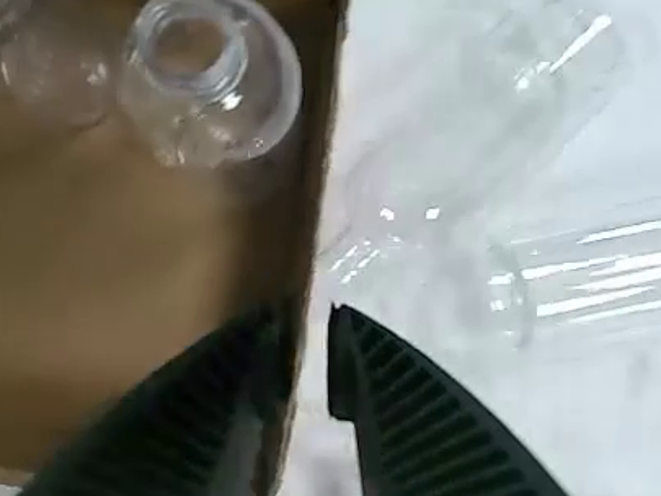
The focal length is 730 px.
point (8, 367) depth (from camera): 24.0 cm.
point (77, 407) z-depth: 24.0 cm.
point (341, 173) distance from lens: 25.9 cm.
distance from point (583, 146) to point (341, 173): 8.9 cm.
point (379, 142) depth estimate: 26.1 cm.
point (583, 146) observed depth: 26.5 cm.
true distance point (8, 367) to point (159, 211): 6.9 cm.
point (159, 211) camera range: 24.9 cm.
